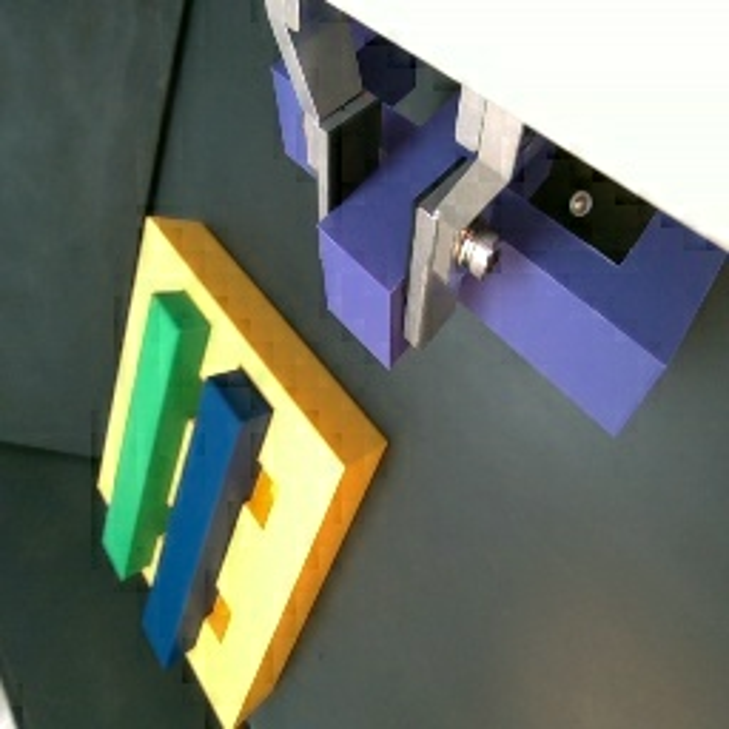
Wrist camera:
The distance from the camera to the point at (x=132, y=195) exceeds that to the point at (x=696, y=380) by 22.3 cm.
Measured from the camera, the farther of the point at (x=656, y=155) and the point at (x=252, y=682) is the point at (x=252, y=682).
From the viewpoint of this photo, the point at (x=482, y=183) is 11.9 cm away.
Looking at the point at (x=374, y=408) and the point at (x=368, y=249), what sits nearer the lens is the point at (x=368, y=249).
